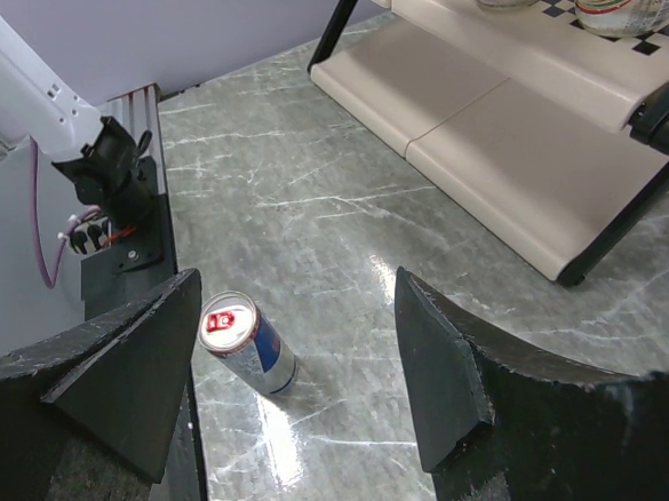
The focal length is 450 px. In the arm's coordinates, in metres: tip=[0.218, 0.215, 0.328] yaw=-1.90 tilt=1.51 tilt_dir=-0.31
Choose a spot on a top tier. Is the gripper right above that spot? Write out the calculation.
Top tier: pixel (602, 78)
Going straight down, the gripper lands at: (384, 451)
Gap right in the picture ≈ 0.177 m
Gap up in the picture ≈ 0.175 m
Picture right, in the arm's axes = (cos(yaw), sin(yaw)) = (cos(-1.90), sin(-1.90)) = (-0.323, -0.946)
Picture up, in the arm's axes = (-sin(yaw), cos(yaw)) = (0.946, -0.323)
Move = gap right × picture right + gap up × picture up = 0.177 × (-0.323, -0.946) + 0.175 × (0.946, -0.323) = (0.108, -0.224) m
Goal = tip + move = (0.218, 0.215) + (0.108, -0.224) = (0.326, -0.009) m
Length of the move = √(0.108² + (-0.224)²) = 0.249 m
Lined up (within 0.02 m)? 0.249 ≥ 0.02, so no
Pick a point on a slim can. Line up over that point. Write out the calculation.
Slim can: pixel (236, 332)
Going straight down, the gripper lands at: (384, 451)
Gap right in the picture ≈ -0.098 m
Gap up in the picture ≈ 0.066 m
Picture right, in the arm's axes = (cos(yaw), sin(yaw)) = (cos(-1.90), sin(-1.90)) = (-0.323, -0.946)
Picture up, in the arm's axes = (-sin(yaw), cos(yaw)) = (0.946, -0.323)
Move = gap right × picture right + gap up × picture up = -0.098 × (-0.323, -0.946) + 0.066 × (0.946, -0.323) = (0.094, 0.071) m
Goal = tip + move = (0.218, 0.215) + (0.094, 0.071) = (0.312, 0.286) m
Length of the move = √(0.094² + 0.071²) = 0.118 m
Lined up before moving (within 0.02 m)? 0.118 ≥ 0.02, so no
